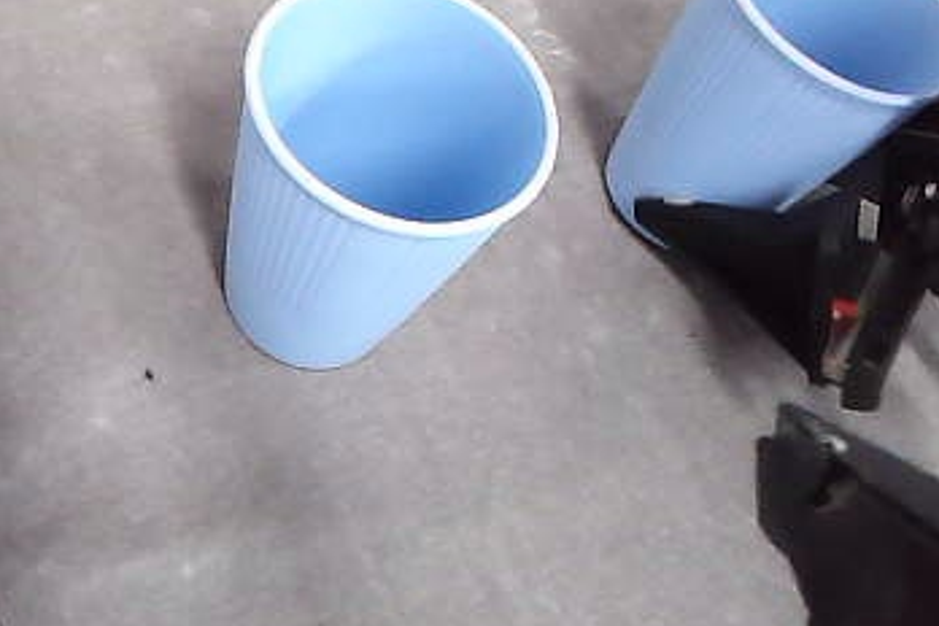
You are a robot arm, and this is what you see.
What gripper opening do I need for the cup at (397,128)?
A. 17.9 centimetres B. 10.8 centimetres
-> B. 10.8 centimetres
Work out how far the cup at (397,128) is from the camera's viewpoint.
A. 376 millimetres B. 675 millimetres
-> A. 376 millimetres
